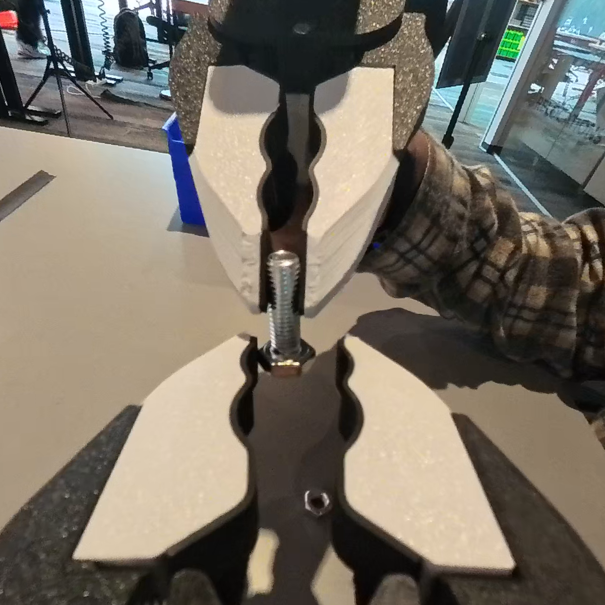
How far does the spot at (487,122) sit from the spot at (547,414)?
A) 10.78 meters
B) 5.15 meters

B) 5.15 meters

How far does the spot at (559,51) sit from the spot at (42,9)?
A) 1.92 meters
B) 3.54 meters

B) 3.54 meters

How far does the spot at (590,190) sit from the spot at (475,50)?
A) 1.93 meters
B) 0.63 meters
C) 1.10 meters

A) 1.93 meters

